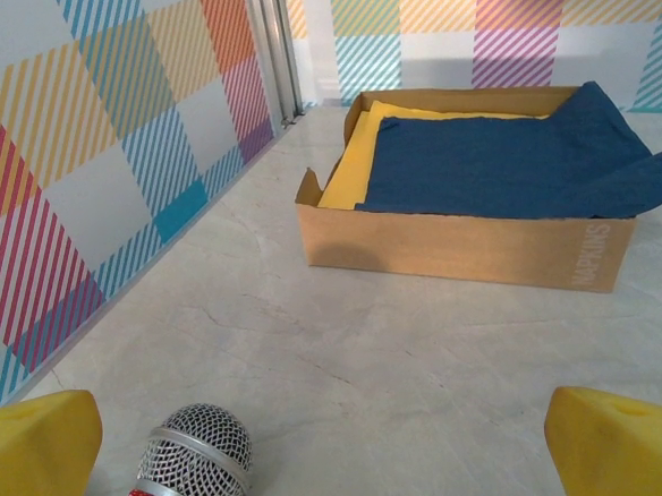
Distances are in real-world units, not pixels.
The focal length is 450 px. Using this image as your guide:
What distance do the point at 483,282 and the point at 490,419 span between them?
10.3cm

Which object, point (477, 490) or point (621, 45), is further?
point (621, 45)

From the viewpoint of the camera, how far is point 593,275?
0.28 metres

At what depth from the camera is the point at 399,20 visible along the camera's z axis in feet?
1.76

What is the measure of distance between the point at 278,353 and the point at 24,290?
21.5 centimetres

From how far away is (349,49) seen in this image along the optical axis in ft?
1.90

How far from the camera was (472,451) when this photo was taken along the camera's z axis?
0.712ft

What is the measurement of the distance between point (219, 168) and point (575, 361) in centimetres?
43.8

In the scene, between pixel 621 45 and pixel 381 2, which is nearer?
pixel 621 45

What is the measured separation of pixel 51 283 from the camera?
0.36 meters

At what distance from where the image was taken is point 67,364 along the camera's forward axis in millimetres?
292

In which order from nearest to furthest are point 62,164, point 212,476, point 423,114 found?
point 212,476, point 62,164, point 423,114

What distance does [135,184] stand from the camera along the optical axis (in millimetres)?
426

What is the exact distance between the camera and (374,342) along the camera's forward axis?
0.28m

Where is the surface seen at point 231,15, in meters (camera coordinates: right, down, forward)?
(-0.119, -0.280, 0.527)

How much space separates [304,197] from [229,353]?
0.400 ft

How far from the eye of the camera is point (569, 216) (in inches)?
11.13

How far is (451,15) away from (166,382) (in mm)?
490

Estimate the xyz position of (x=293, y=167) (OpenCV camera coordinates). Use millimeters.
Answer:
(-41, -86, 474)

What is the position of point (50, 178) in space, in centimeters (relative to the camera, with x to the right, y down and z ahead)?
(-22.2, -5.5, 34.3)

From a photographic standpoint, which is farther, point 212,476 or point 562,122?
point 562,122

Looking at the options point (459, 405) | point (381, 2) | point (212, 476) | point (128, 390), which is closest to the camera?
point (212, 476)

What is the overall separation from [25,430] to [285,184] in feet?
1.27
